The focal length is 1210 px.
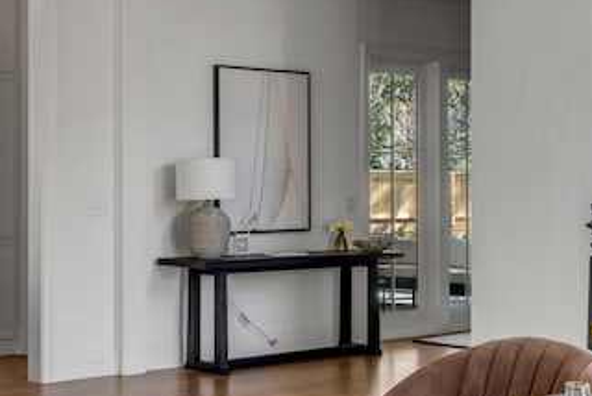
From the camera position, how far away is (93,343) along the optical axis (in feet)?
25.5

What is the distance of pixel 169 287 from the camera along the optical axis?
8170 millimetres

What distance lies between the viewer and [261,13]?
862cm

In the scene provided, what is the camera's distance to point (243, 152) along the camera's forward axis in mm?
8527

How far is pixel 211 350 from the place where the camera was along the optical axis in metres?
8.37

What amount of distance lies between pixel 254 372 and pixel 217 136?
65.3 inches

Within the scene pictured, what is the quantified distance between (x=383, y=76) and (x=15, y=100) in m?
2.82

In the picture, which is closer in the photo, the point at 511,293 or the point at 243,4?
the point at 511,293

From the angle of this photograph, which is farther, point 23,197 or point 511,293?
point 23,197

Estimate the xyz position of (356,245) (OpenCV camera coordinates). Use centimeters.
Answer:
(44, 34, 885)

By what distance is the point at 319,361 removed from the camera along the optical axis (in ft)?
27.9

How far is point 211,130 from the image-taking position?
839cm

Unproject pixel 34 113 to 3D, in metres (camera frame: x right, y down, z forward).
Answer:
(-1.64, -0.53, 7.53)

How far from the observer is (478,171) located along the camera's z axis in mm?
6432

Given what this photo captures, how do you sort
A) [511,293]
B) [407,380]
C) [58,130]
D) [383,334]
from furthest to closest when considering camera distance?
1. [383,334]
2. [58,130]
3. [511,293]
4. [407,380]

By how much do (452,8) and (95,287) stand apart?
12.9 ft

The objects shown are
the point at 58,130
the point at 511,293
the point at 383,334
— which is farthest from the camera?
the point at 383,334

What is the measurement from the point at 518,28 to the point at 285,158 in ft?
9.44

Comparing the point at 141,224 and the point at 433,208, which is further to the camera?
the point at 433,208

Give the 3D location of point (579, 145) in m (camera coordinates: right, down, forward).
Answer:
(1.40, -0.26, 5.98)

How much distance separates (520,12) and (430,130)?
353 cm

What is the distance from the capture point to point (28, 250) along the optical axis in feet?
25.7

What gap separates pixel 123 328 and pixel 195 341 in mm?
557
